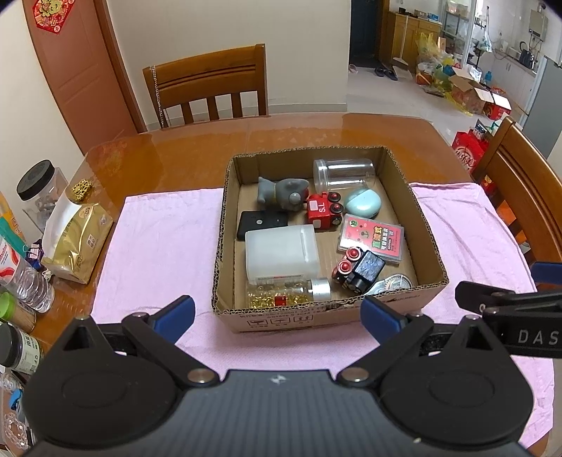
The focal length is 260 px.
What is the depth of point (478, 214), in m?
0.376
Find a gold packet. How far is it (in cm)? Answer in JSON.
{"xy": [75, 242], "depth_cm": 32.3}
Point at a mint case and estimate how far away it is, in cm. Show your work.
Pixel: (361, 202)
Edge pixels: (347, 197), (381, 207)
Size in the image = sqrt((381 - 347)^2 + (207 - 197)^2) = 35 px
Physical size ≈ 5.1 cm
Distance from the camera = focal length * physical size / size in the image = 260 * 5.1 / 35 = 37.9 cm
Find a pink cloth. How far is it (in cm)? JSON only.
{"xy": [158, 246], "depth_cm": 37.6}
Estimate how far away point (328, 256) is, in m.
0.333
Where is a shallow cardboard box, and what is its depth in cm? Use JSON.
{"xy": [423, 225], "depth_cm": 28.6}
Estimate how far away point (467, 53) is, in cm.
221.2
